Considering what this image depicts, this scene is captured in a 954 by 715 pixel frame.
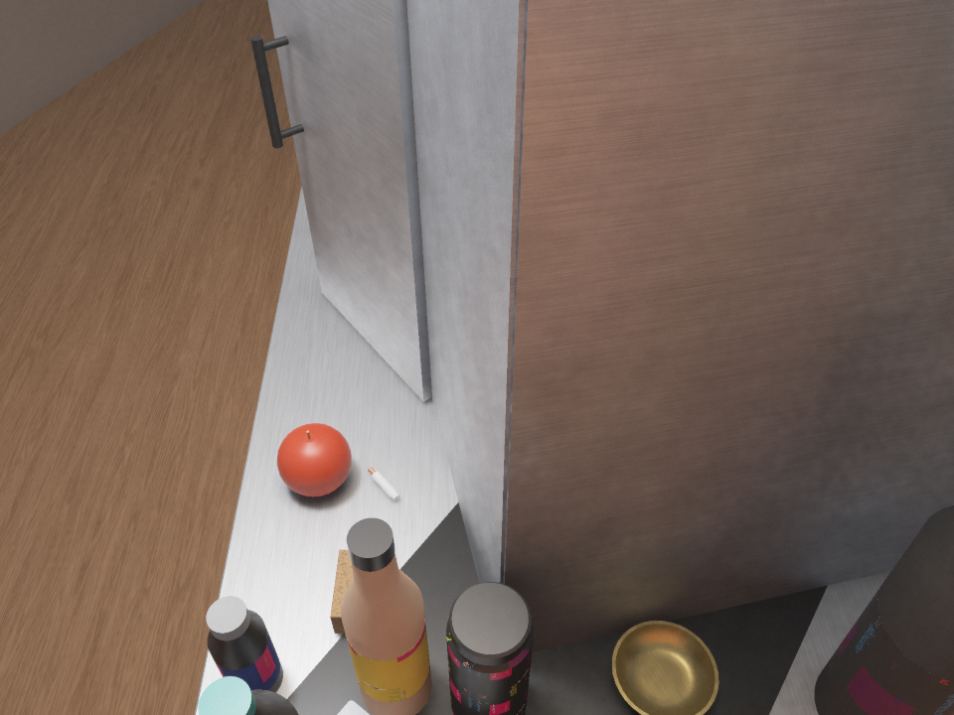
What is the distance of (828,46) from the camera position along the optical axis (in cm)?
34.8

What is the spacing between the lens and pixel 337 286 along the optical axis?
0.98 m

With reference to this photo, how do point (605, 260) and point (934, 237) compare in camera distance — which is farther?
point (934, 237)

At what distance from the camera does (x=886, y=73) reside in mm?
365

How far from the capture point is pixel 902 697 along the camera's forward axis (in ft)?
1.88

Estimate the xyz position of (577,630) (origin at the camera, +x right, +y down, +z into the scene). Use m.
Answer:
(0.087, 0.235, 0.701)

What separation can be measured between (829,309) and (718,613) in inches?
14.55

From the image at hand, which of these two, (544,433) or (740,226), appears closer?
(740,226)

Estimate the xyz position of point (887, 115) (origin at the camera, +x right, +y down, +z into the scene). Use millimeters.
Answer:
(193, -113, 382)

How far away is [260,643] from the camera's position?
634mm

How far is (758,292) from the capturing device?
0.45 m

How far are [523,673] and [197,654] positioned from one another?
1.26 metres

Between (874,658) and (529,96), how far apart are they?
483 millimetres

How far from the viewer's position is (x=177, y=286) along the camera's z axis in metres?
2.43

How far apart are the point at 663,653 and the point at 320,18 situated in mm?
625

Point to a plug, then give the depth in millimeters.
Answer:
(384, 484), 827 millimeters

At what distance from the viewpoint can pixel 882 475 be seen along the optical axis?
2.062ft

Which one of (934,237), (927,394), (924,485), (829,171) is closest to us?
(829,171)
